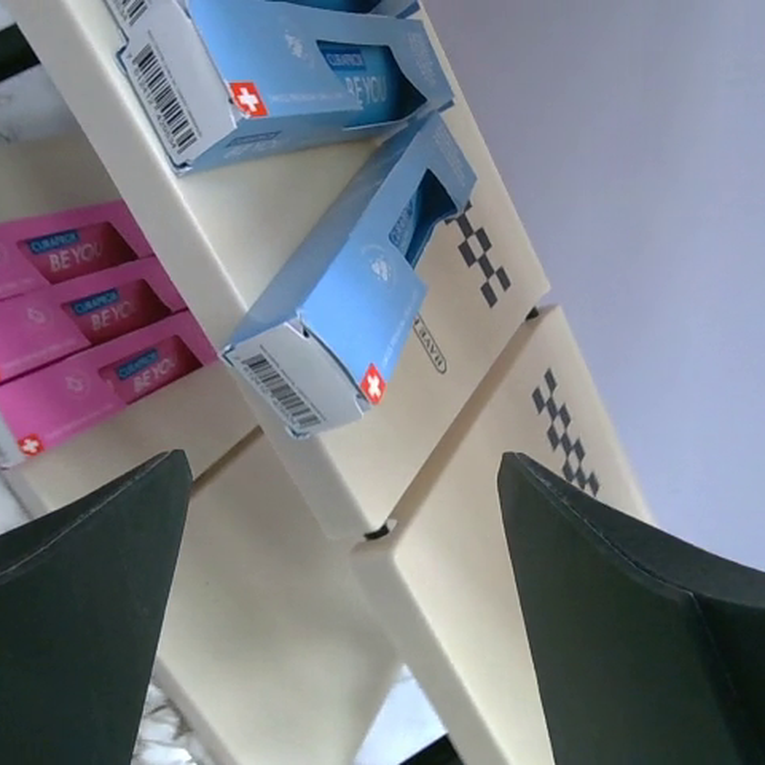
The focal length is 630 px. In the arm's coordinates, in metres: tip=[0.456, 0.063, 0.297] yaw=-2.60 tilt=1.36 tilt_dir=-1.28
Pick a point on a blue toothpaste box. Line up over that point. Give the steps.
Blue toothpaste box: pixel (321, 338)
Going straight down, the gripper lands at: (235, 491)
Gap right in the image ~ -0.002 m
Gap up in the image ~ 0.035 m
Image right, in the arm's axes = (cos(yaw), sin(yaw)) = (cos(-2.60), sin(-2.60)) = (-0.857, -0.516)
Image up, in the arm's axes = (-sin(yaw), cos(yaw)) = (0.516, -0.857)
Move = gap right * image right + gap up * image up = -0.002 * (-0.857, -0.516) + 0.035 * (0.516, -0.857) = (0.020, -0.029) m
Goal = tip + move = (0.456, 0.063) + (0.020, -0.029) = (0.476, 0.034) m
Distance to move = sqrt(0.020**2 + (-0.029)**2) = 0.035 m
Lined up before moving (within 0.02 m)? 0.035 >= 0.02, so no
